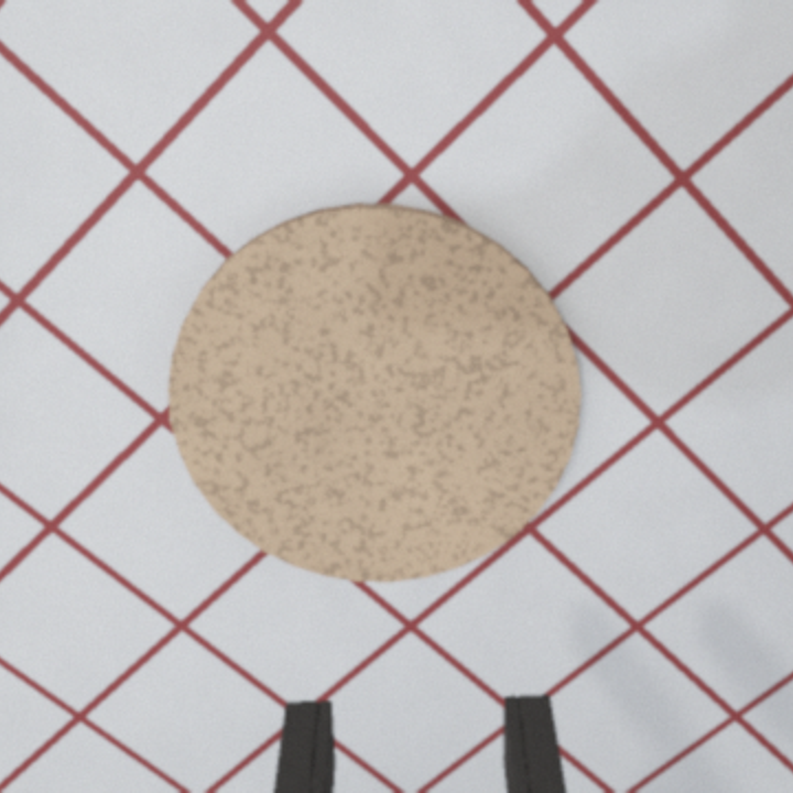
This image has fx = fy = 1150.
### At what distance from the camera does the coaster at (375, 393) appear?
24.5 cm

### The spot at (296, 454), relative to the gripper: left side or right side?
left

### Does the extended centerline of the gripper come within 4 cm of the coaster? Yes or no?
yes

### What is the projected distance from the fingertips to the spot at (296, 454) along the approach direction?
11.8 cm

